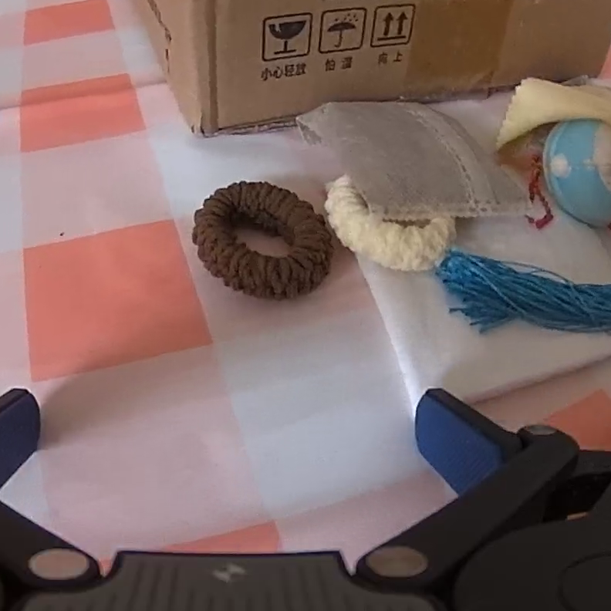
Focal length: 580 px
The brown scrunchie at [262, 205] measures 4 cm across.
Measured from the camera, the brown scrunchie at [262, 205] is 19 cm away.
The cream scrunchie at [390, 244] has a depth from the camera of 17 cm.
